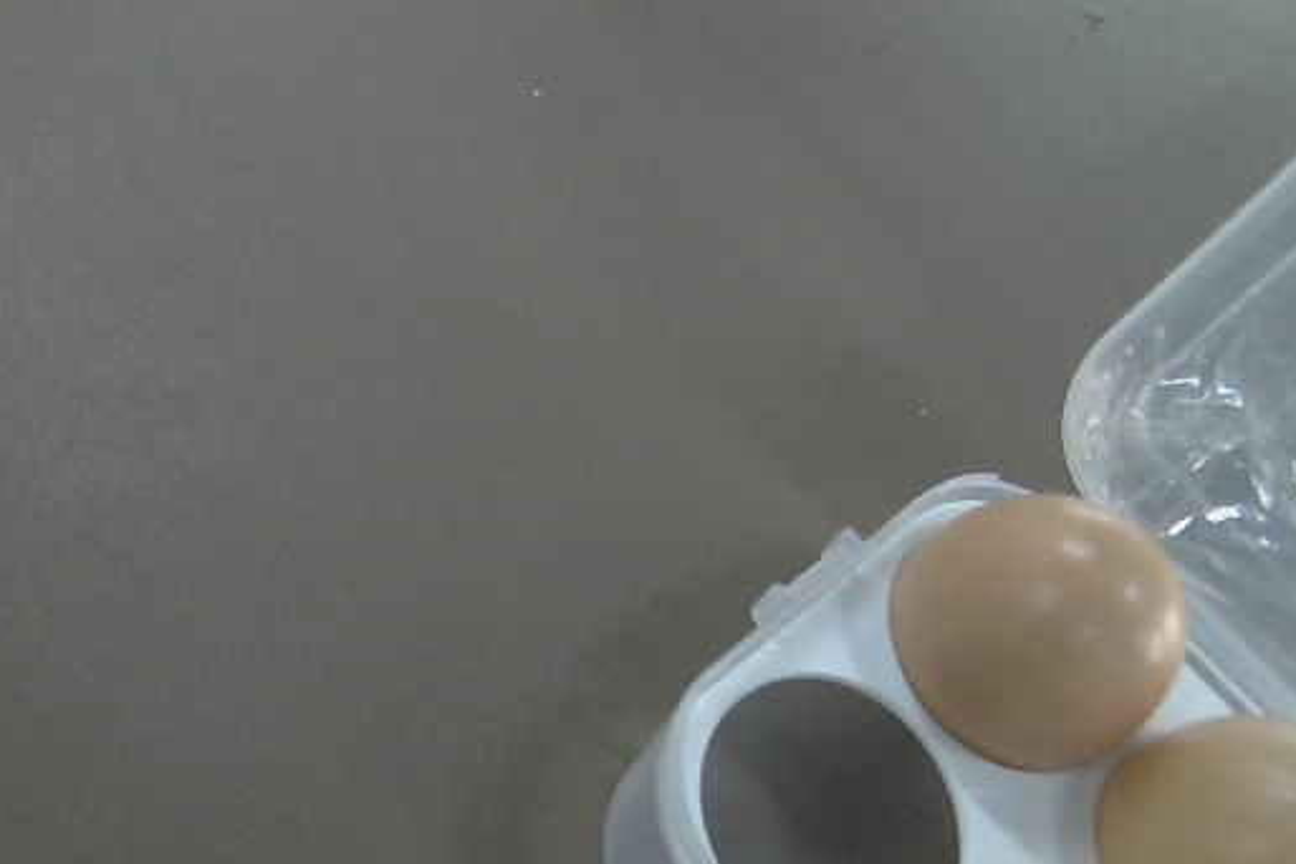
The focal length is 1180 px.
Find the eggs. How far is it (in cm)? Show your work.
Pixel: (1037, 627)
Edges: (925, 709), (1160, 552)
Size in pixels = √((1160 − 925)² + (709 − 552)²) = 283 px
Actual size ≈ 4.1 cm
Distance from the camera = focal length × actual size ÷ size in pixels = 1180 × 4.1 ÷ 283 = 17.1 cm
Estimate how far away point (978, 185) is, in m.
0.309
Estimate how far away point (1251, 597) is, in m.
0.257
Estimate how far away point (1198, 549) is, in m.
0.259
